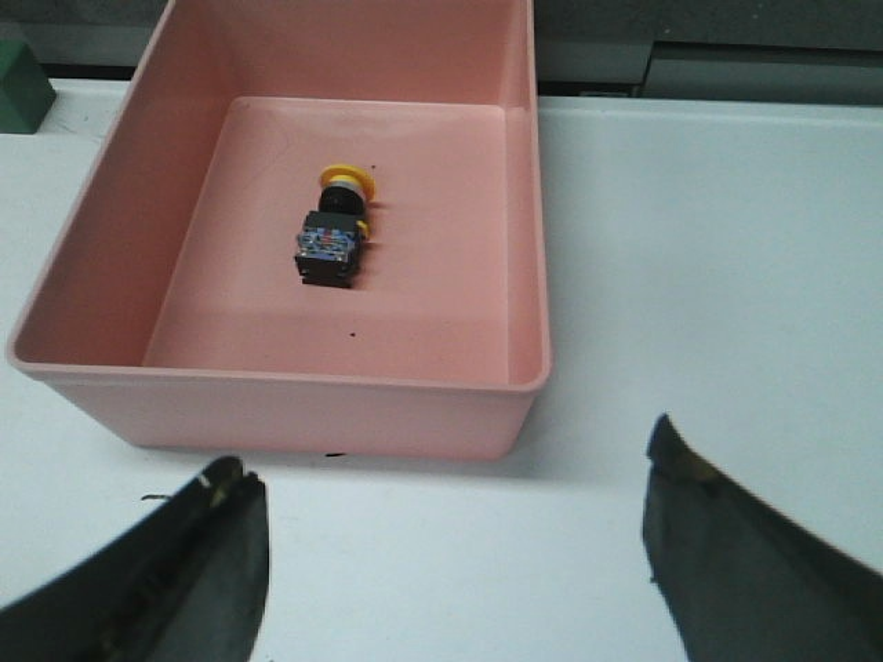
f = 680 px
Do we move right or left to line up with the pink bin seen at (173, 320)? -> Left.
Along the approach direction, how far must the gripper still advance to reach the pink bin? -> 11.6 inches.
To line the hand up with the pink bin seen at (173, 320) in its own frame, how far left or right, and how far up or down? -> Left by 6.6 inches, down by 3.2 inches.
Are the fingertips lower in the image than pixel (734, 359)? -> Yes.
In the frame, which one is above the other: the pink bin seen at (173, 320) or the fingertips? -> The pink bin seen at (173, 320).
